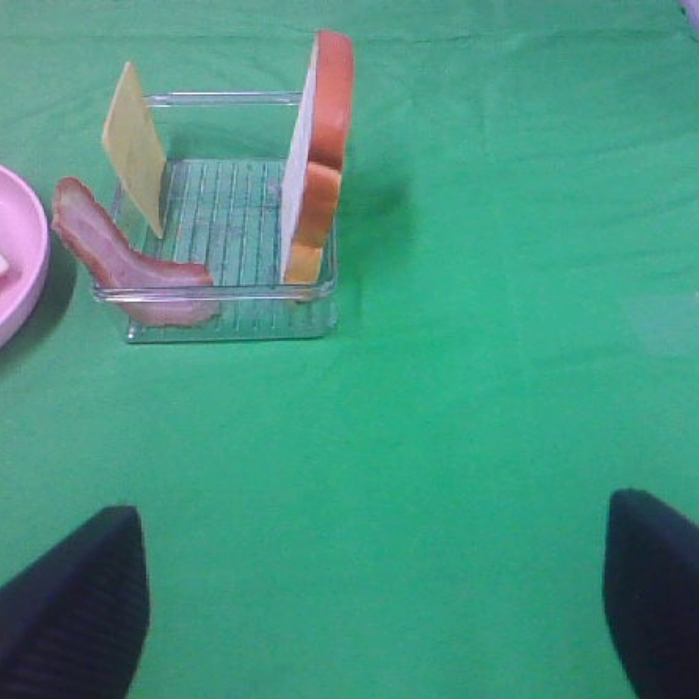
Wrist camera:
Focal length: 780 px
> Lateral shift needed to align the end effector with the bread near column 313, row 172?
left: 2.2 centimeters
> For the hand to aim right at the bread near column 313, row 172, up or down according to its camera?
up
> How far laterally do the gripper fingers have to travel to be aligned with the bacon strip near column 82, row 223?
left: 14.5 centimeters
